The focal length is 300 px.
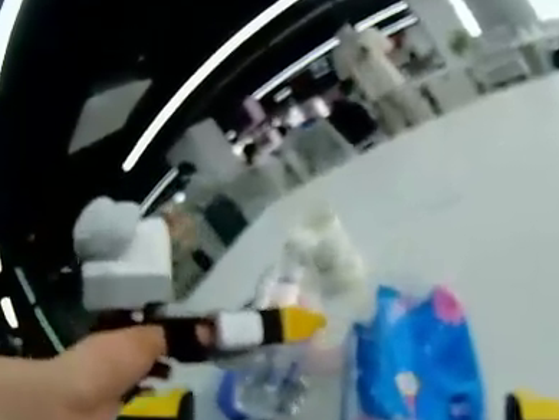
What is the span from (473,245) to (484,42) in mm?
2988

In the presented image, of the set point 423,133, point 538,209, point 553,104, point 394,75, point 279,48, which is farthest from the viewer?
point 279,48

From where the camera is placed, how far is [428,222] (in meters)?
0.353

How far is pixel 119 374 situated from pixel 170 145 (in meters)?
5.768

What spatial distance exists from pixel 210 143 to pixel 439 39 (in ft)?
14.417

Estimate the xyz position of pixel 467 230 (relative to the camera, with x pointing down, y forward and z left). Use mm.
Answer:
(17, 282, -199)

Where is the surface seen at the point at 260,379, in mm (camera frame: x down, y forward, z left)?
(128, 211, 19)

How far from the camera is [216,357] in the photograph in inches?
7.15

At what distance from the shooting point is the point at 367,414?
0.568 ft

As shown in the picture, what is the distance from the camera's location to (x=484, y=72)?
222.1 cm

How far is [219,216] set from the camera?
12.025 ft

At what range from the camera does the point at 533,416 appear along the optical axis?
4.9 centimetres

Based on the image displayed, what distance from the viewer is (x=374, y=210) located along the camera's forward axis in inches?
19.62

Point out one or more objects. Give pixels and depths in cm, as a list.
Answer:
- tissue pack [410,374]: 16.7 cm
- bottle [259,381]: 21.0 cm

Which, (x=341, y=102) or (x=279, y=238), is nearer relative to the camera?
(x=279, y=238)

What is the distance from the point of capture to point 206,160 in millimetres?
5448

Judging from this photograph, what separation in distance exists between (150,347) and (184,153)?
5.625 m

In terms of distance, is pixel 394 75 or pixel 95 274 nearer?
pixel 95 274
